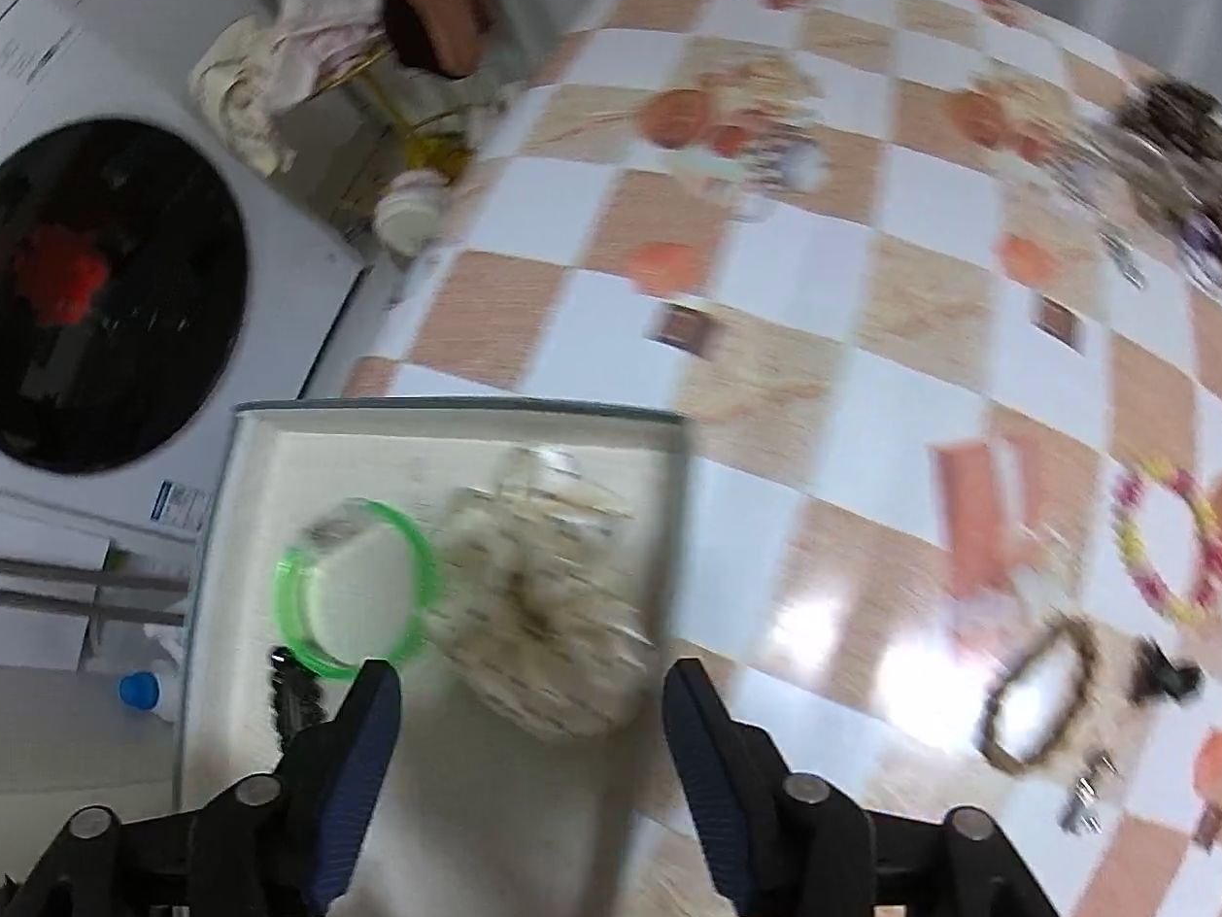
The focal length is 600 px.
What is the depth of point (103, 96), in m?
0.46
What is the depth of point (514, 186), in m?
0.28
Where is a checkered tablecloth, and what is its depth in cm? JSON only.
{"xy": [835, 348], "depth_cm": 21.0}
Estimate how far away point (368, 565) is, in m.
0.25
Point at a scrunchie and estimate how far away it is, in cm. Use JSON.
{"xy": [547, 607], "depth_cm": 19.7}
